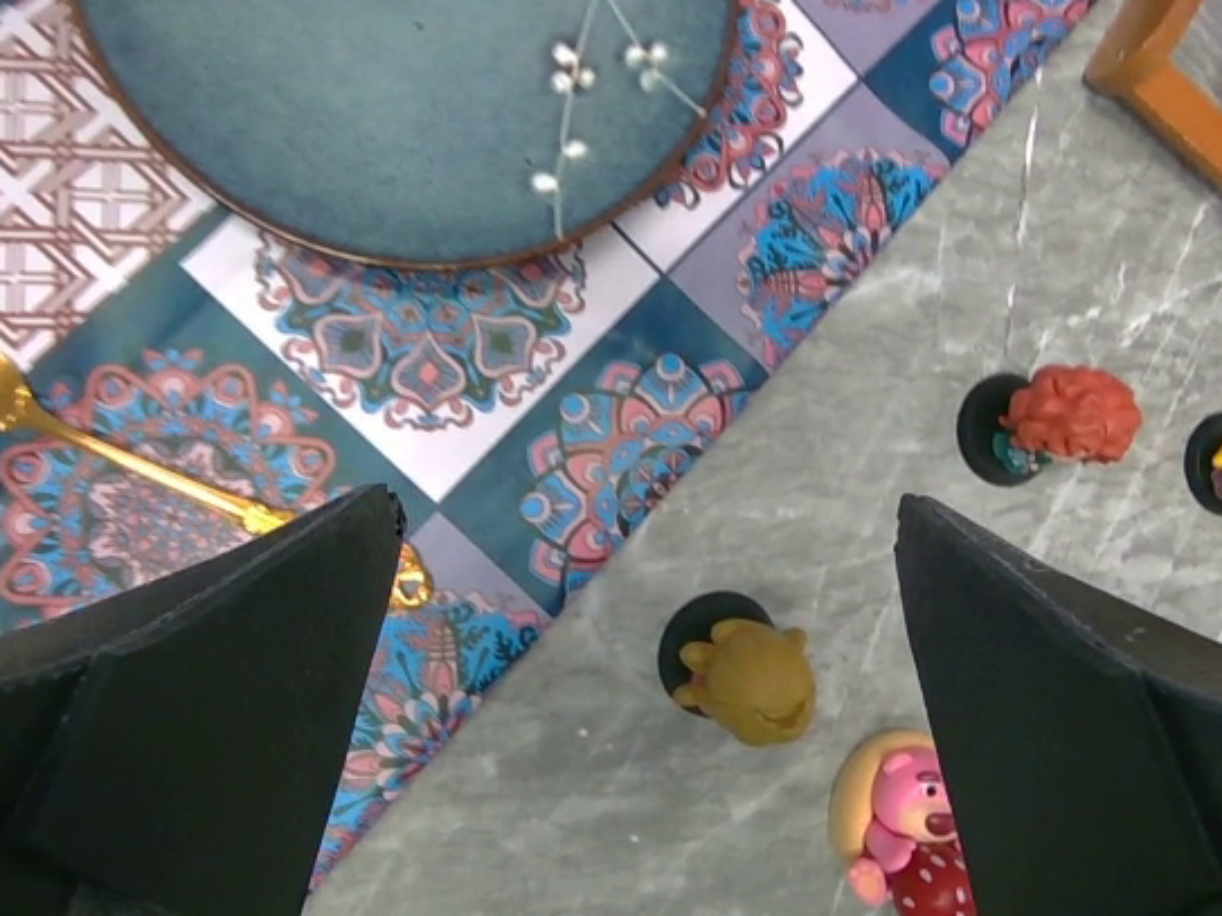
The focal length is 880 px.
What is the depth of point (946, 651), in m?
0.12
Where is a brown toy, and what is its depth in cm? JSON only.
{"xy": [748, 674], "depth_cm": 28.1}
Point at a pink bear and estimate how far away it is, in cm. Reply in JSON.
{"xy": [908, 845], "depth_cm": 30.9}
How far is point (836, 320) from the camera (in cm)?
34.7
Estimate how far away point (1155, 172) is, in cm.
38.9
